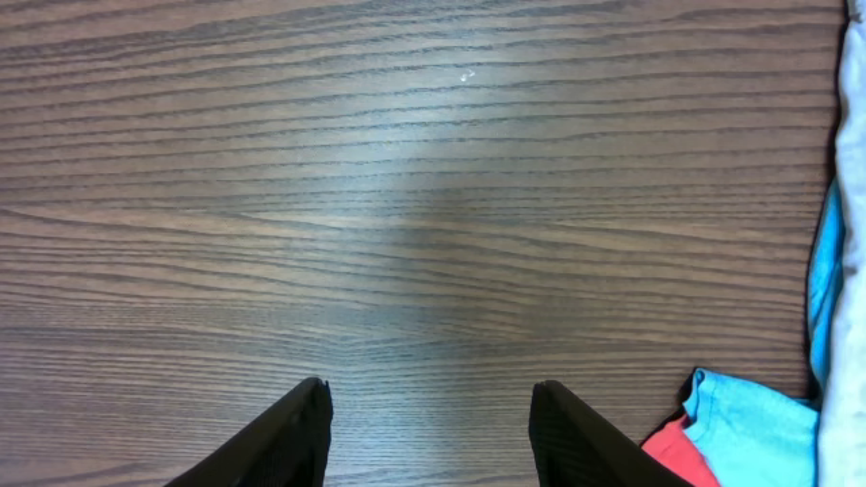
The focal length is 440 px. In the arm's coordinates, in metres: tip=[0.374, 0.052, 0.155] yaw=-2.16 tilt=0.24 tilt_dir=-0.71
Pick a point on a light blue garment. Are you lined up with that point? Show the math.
Light blue garment: pixel (753, 430)
Where the gripper would land: (421, 248)
Error right in the picture ≈ 0.200 m
Error up in the picture ≈ -0.108 m
Picture right, in the arm's axes = (cos(yaw), sin(yaw)) = (cos(-2.16), sin(-2.16)) = (-0.556, -0.831)
Picture up, in the arm's axes = (-sin(yaw), cos(yaw)) = (0.831, -0.556)
Move = error right · picture right + error up · picture up = 0.200 · (-0.556, -0.831) + (-0.108) · (0.831, -0.556) = (-0.201, -0.106) m
Goal = tip + move = (0.374, 0.052) + (-0.201, -0.106) = (0.173, -0.054) m
Length of the move = √((-0.201)² + (-0.106)²) = 0.227 m
Lined up (within 0.02 m)? 0.227 ≥ 0.02, so no
